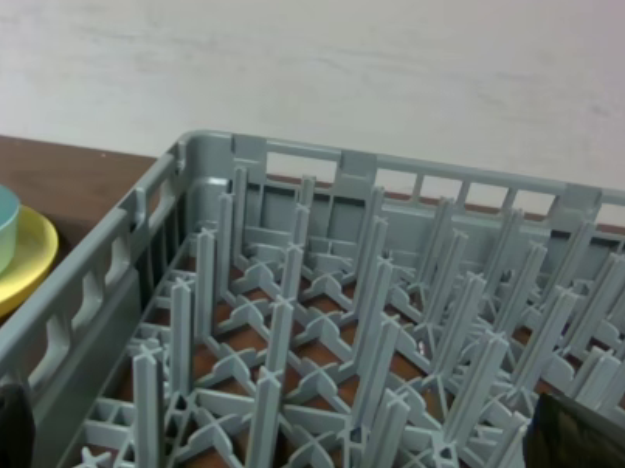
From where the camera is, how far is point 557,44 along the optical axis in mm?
539

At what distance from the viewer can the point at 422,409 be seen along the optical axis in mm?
304

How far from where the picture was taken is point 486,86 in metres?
0.561

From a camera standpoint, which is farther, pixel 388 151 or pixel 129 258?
pixel 388 151

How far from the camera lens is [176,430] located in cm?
27.1

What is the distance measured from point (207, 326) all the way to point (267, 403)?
10.4 centimetres

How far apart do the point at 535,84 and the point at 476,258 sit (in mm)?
229

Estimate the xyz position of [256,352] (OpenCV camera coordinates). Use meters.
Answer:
(-0.038, 0.080, 0.336)

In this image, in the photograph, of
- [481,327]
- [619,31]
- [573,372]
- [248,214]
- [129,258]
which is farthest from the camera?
[619,31]

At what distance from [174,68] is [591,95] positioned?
456 millimetres

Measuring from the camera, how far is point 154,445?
9.33 inches

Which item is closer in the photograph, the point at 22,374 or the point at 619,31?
the point at 22,374

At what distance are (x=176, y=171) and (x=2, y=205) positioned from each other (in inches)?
5.35

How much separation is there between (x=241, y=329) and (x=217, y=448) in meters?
0.103

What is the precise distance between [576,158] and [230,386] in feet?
1.587

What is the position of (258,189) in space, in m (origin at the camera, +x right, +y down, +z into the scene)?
(-0.048, -0.039, 0.440)

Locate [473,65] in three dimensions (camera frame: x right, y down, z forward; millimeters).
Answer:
(170, -178, 552)

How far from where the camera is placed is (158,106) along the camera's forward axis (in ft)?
1.940

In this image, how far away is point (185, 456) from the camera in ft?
0.836

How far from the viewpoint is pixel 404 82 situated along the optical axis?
0.564 m

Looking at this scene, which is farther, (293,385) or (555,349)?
(555,349)

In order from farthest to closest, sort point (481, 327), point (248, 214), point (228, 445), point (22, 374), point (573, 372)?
point (248, 214) → point (481, 327) → point (573, 372) → point (228, 445) → point (22, 374)

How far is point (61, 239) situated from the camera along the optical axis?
1.391 feet
